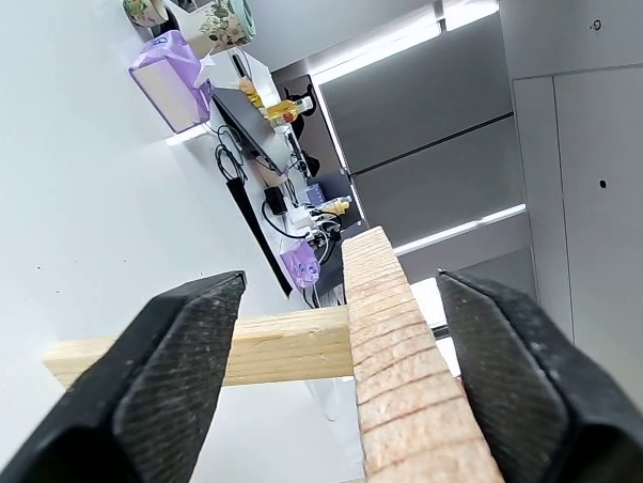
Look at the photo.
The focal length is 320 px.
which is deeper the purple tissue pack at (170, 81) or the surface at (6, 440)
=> purple tissue pack at (170, 81)
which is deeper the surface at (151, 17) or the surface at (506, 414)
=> surface at (151, 17)
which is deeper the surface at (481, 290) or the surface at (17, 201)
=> surface at (17, 201)
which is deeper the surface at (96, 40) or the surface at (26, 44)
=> surface at (96, 40)
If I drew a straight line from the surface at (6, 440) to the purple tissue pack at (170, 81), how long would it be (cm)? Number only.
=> 43.9
